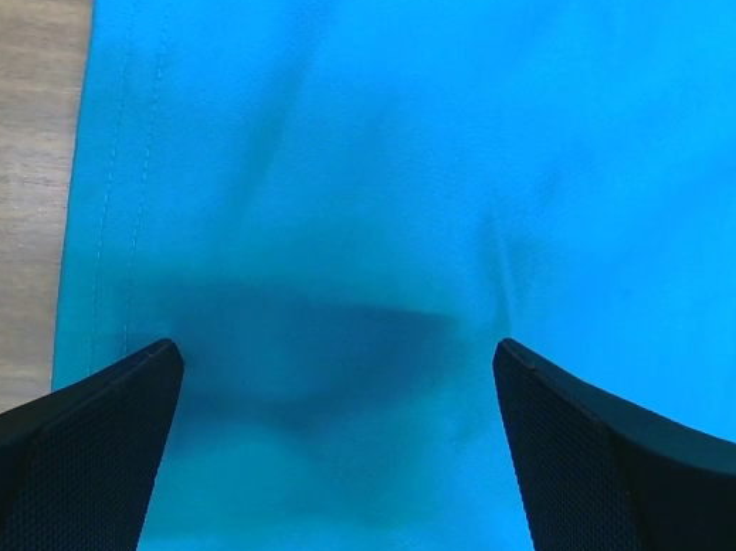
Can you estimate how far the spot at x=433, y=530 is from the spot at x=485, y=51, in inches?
~6 inches.
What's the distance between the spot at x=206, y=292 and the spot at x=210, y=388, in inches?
~1 inch.
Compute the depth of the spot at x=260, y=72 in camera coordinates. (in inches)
~6 inches.
